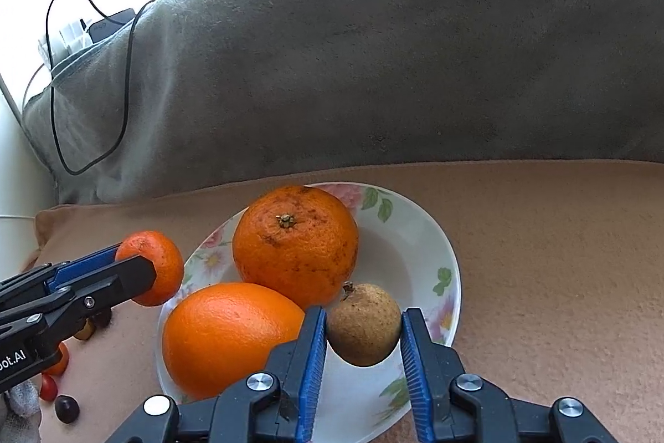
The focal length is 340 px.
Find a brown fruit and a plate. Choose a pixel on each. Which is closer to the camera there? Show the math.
Brown fruit: pixel (365, 322), depth: about 11.0 cm
Plate: pixel (405, 254), depth: about 19.1 cm
Comparison: 11.0 < 19.1
Closer to the camera: brown fruit
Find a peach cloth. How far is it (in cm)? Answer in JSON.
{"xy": [611, 287], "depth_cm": 15.5}
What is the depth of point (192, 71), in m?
0.205
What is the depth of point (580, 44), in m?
0.153
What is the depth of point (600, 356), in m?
0.134
